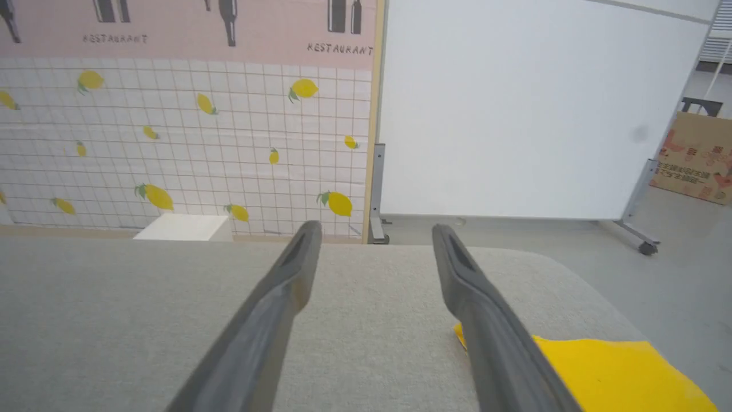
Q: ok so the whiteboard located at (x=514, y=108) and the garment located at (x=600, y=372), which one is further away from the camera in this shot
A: The whiteboard.
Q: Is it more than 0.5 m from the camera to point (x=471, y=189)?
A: Yep.
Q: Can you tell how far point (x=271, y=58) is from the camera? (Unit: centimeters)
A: Depth: 76 cm.
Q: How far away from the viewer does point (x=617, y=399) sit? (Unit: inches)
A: That's 9 in.
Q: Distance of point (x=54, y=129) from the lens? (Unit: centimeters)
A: The camera is 81 cm from point (x=54, y=129).
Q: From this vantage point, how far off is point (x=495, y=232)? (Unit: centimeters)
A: About 123 cm.
